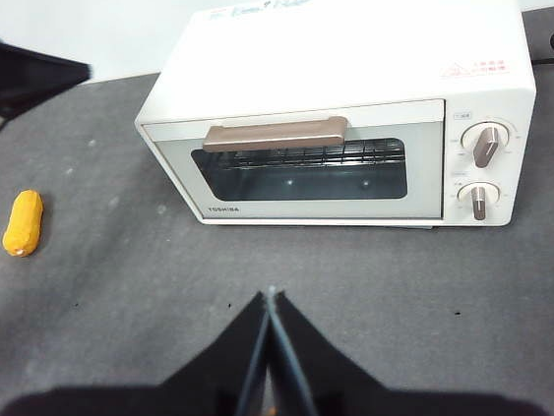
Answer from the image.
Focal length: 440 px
[request] What distance separates pixel <3, 344> from the camera in cm?
[reply] ~57 centimeters
[request] Tell me if pixel <70, 367> is beyond 80 centimeters from the camera. Answer yes or no.
[reply] no
[request] How far does pixel <497, 124> lie from the point of view of this shot in cm?
[reply] ~37 centimeters
[request] Please estimate how far pixel <70, 367> lies from pixel <3, 344>. In cm, please.
[reply] ~12 centimeters
[request] In this picture, how far from the camera is pixel <534, 200> in cm?
[reply] ~51 centimeters
